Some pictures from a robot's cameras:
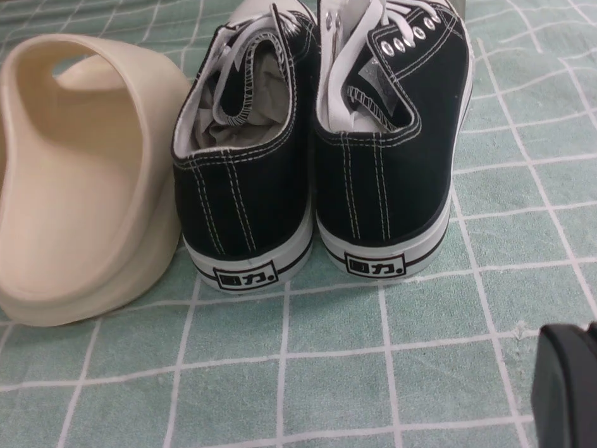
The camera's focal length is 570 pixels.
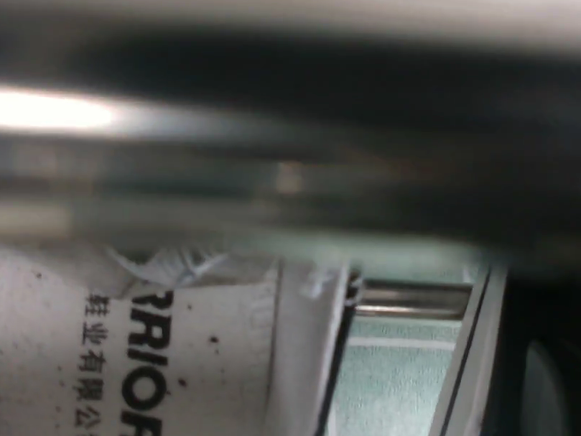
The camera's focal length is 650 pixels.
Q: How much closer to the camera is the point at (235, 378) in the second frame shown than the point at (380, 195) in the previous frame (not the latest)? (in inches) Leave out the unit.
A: 4
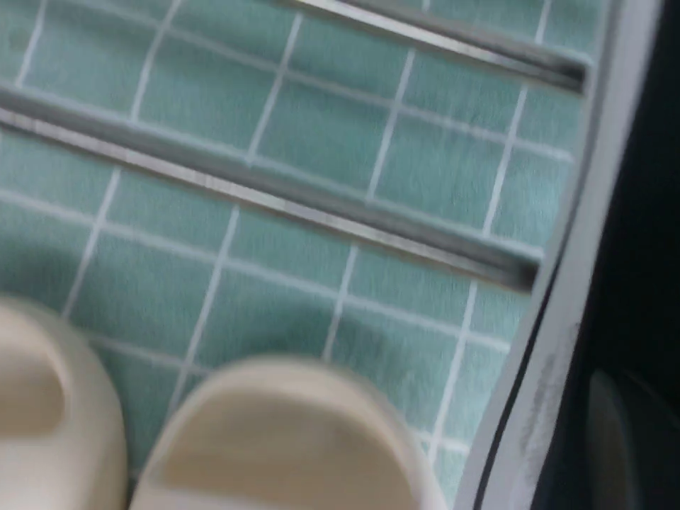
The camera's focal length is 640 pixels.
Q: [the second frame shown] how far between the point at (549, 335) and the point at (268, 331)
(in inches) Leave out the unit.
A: 3
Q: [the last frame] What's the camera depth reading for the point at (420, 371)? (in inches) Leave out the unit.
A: 9
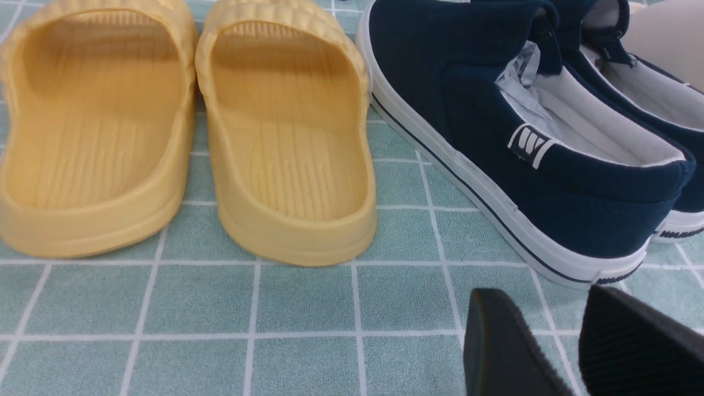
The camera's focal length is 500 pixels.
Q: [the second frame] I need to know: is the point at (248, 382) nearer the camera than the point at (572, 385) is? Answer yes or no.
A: No
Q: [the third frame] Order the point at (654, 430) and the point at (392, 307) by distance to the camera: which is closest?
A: point at (654, 430)
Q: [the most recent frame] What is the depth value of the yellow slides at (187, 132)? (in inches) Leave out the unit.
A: 12
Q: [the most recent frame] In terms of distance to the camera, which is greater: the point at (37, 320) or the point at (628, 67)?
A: point at (628, 67)
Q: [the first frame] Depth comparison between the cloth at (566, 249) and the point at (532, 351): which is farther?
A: cloth at (566, 249)
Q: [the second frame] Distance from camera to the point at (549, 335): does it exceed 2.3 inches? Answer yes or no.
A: Yes
